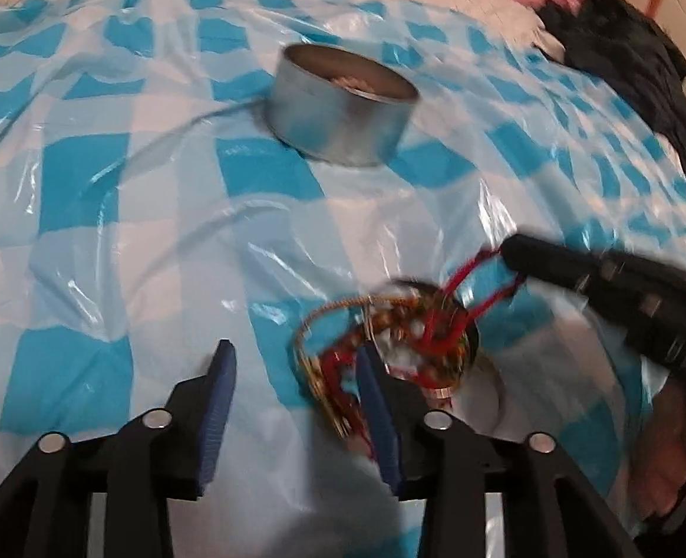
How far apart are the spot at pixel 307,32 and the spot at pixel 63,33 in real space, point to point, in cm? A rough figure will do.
I'd say 26 cm.
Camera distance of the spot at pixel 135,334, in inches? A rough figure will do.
5 in, roughly.
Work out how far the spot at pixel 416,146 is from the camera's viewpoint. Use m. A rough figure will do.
Somewhere near 0.26 m.
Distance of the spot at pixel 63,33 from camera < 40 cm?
Yes
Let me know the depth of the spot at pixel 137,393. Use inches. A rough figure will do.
It's 5 in away.
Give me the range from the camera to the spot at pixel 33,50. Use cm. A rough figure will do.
About 17 cm.
